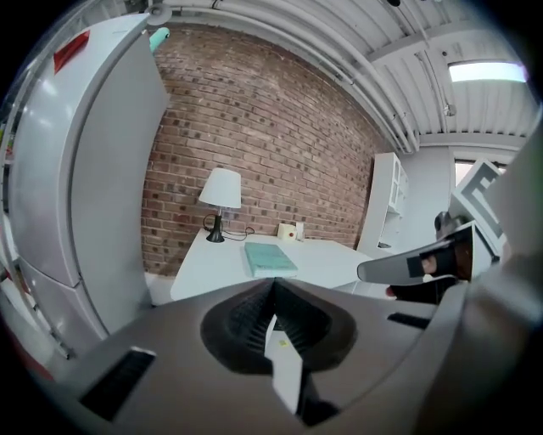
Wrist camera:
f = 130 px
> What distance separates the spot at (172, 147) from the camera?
571mm.
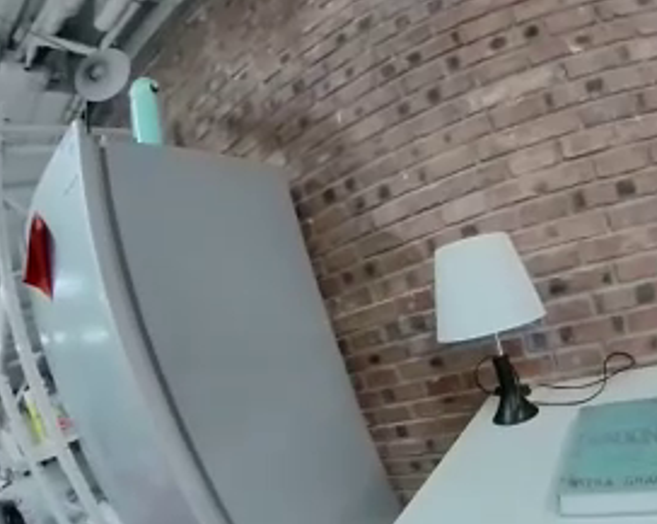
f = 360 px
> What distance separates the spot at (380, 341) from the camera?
951mm.
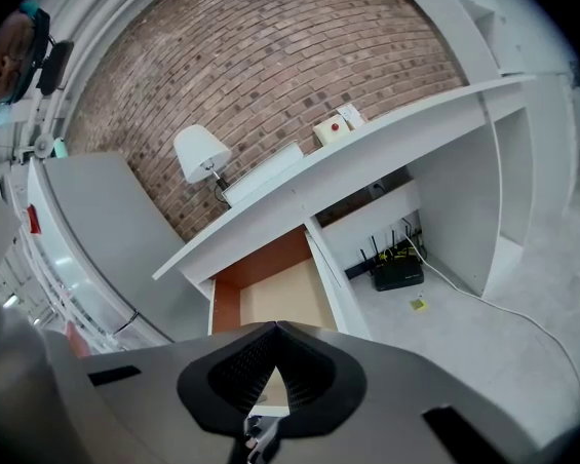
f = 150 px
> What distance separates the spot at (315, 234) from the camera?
270mm.
